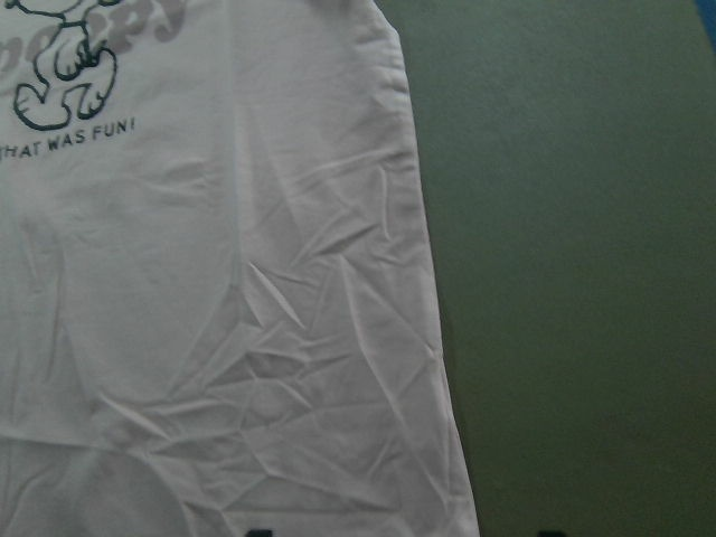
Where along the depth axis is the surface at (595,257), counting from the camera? 26.4 centimeters.
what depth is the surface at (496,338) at 26.6 centimeters.
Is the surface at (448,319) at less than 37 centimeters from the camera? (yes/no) Yes.
